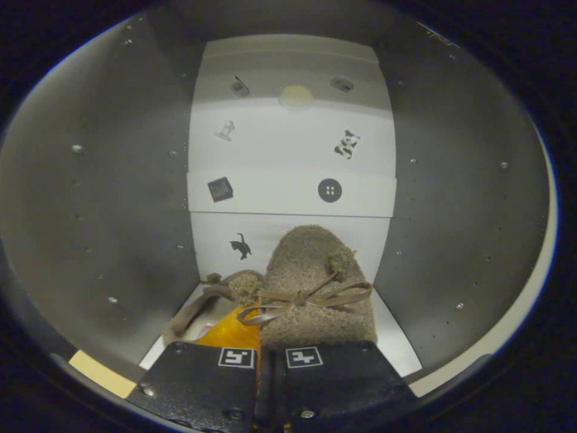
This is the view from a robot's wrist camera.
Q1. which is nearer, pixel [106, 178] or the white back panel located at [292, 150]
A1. pixel [106, 178]

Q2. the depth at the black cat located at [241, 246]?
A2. approx. 0.298 meters

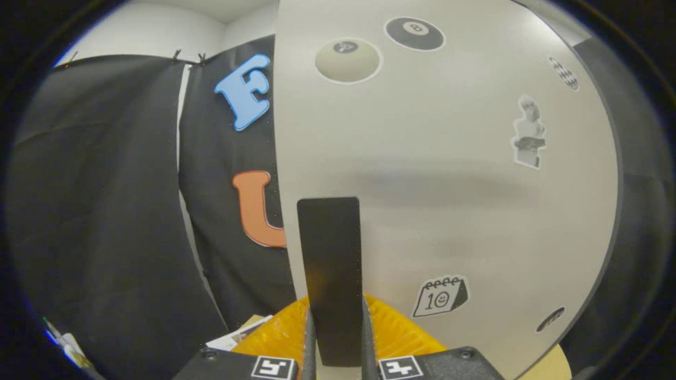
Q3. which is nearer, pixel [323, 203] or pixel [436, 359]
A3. pixel [436, 359]

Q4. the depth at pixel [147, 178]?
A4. approx. 0.660 meters

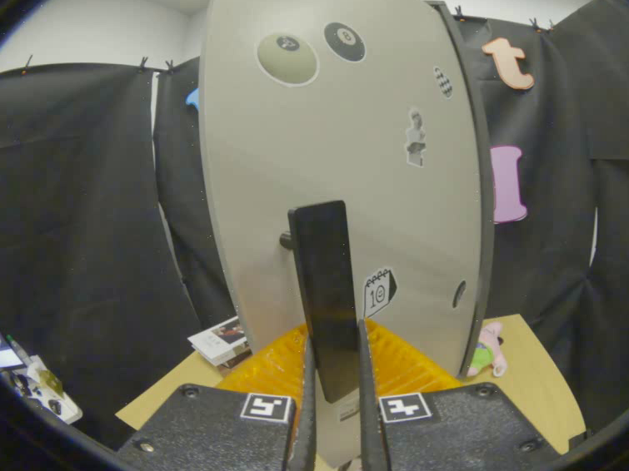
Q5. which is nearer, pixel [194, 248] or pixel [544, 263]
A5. pixel [544, 263]

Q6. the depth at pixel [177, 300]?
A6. approx. 1.094 meters

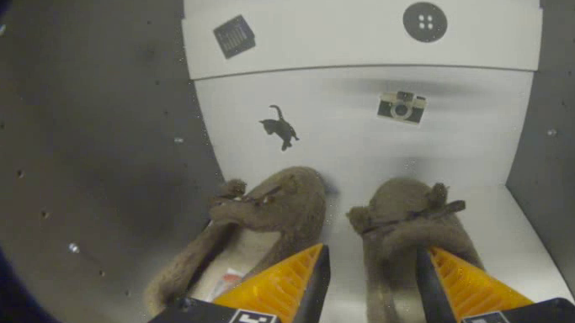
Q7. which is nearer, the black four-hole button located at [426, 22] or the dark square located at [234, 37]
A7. the black four-hole button

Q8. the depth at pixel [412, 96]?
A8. approx. 0.206 meters

